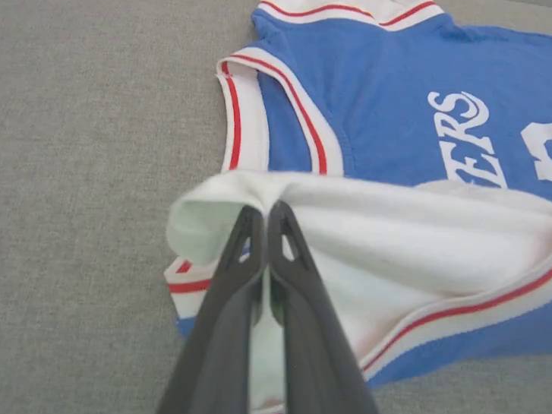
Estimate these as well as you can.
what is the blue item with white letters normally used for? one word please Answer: wearing
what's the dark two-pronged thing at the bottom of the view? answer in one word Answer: gripper
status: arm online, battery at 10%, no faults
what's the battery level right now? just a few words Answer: 10%
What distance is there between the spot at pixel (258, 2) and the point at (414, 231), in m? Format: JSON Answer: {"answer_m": 0.275}
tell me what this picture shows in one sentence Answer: a dark gripper is holding white fabric of a blue jersey with red and white trim, lying on a grey surface.
